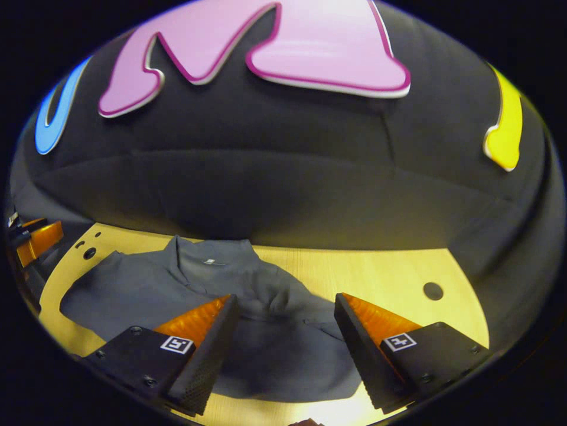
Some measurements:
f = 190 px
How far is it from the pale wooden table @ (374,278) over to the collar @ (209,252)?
34.1 cm
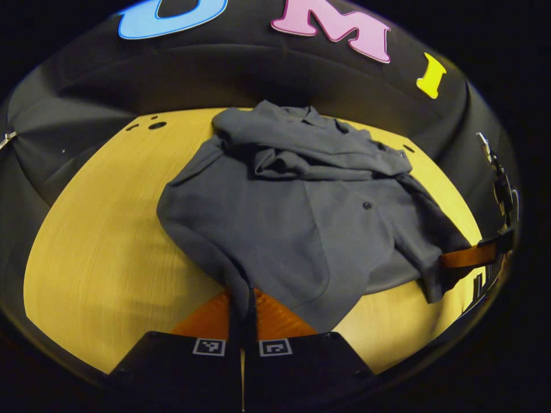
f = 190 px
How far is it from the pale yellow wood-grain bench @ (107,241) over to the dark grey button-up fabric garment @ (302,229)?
24.7 cm
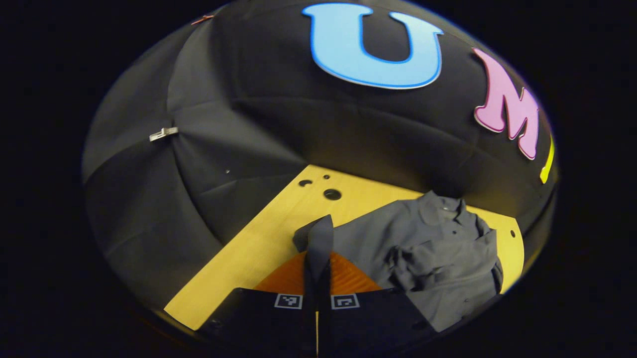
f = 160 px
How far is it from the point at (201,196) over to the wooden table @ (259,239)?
35.7 cm
